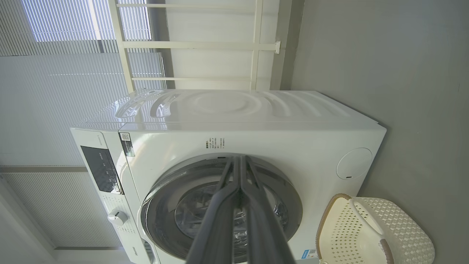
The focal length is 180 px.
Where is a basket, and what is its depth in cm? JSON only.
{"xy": [367, 218], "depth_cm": 40.0}
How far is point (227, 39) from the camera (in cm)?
111.3
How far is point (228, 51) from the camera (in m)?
1.136
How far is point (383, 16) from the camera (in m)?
0.462
